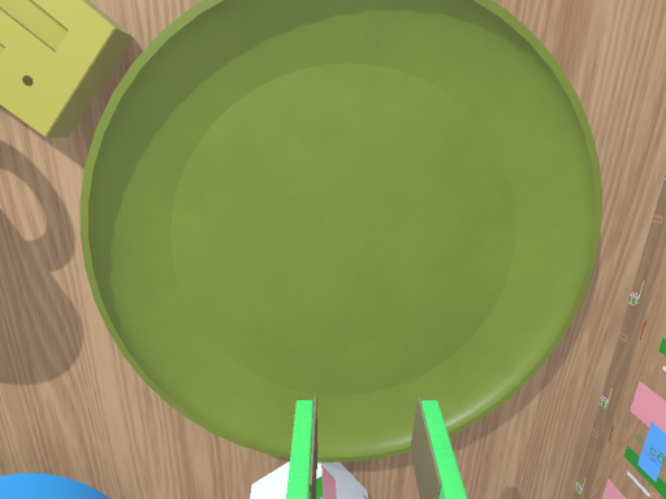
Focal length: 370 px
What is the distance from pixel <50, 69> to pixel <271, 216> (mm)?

about 111 mm

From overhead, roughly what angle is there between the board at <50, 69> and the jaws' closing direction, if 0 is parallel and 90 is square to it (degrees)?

about 41°

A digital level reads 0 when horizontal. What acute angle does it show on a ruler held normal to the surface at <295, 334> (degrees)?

about 90°

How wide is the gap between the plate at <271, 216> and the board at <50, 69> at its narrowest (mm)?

about 14 mm

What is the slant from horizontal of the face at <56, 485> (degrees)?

about 77°

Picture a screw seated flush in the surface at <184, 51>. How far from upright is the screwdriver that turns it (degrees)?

about 34°

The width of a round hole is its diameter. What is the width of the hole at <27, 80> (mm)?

about 4 mm

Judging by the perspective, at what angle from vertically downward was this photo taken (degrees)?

about 18°

